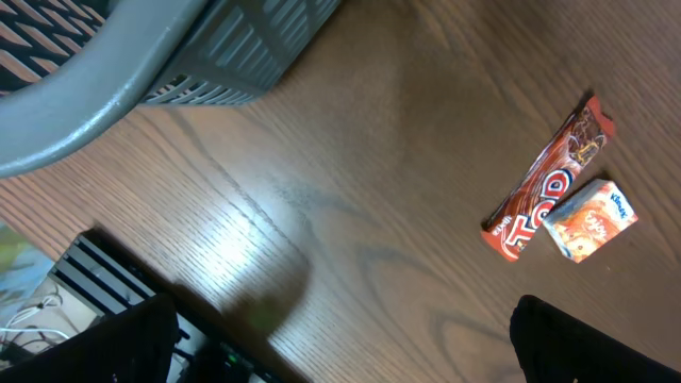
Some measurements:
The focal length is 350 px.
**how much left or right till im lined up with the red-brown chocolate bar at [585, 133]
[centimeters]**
23.8 centimetres right, roughly.

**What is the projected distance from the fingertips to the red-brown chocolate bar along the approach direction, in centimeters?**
25.7 centimetres in the pointing direction.

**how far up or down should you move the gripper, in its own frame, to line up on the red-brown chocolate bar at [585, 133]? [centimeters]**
Go 2.4 centimetres down.

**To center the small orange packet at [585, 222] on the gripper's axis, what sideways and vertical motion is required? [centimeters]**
Go 23.7 centimetres right and 10.2 centimetres down.

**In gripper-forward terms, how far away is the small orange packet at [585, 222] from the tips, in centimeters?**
Looks like 21.7 centimetres.

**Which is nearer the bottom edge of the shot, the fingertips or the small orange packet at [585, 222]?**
The fingertips are nearer the bottom of the shot than the small orange packet at [585, 222].

